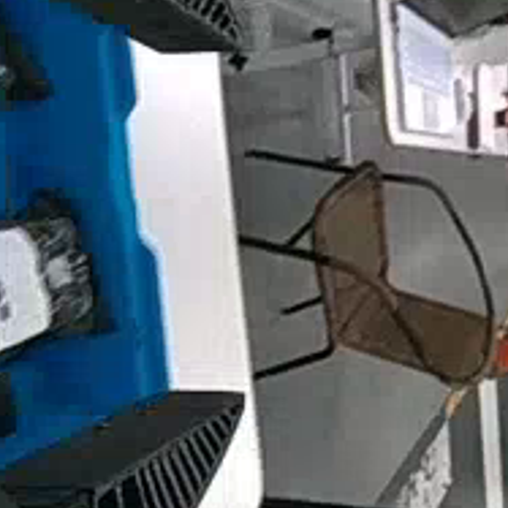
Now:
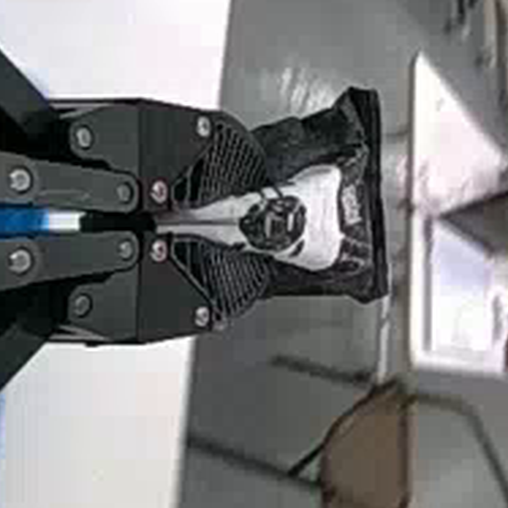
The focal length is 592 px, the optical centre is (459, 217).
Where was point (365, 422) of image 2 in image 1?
[346, 199]
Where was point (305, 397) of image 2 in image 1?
[280, 186]
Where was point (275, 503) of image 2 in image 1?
[268, 278]
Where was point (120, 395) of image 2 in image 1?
[182, 166]
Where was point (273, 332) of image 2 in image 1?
[240, 127]
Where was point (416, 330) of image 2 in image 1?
[392, 110]
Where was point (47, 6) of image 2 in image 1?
out of view
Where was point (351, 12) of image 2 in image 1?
out of view
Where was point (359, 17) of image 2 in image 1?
out of view
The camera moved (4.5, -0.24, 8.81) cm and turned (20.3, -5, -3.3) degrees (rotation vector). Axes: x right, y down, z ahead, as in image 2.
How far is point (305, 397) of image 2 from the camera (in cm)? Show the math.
In image 1: (280, 186)
Lens distortion: small
Corrected for the turn = (280, 186) rotated by (-20.3, 5, 3.3) degrees = (325, 390)
Parallax in x = 325 - 305 = 20 px
Pixels from centre = 325 - 459 = -134 px
Depth = (focal length · move right - pixels from centre · move ahead) / parallax = (592 · 4.5 - (-134) · 8.81) / 20 = (2664 - (-1180.54)) / 20 = 3844.54 / 20 = 192.2 cm
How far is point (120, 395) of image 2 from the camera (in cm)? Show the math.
In image 1: (182, 166)
Lens distortion: small
Corrected for the turn = (182, 166) rotated by (-20.3, 5, 3.3) degrees = (234, 363)
Parallax in x = 234 - 120 = 114 px
Pixels from centre = 234 - 459 = -225 px
Depth = (focal length · move right - pixels from centre · move ahead) / parallax = (592 · 4.5 - (-225) · 8.81) / 114 = (2664 - (-1982.25)) / 114 = 4646.25 / 114 = 40.8 cm
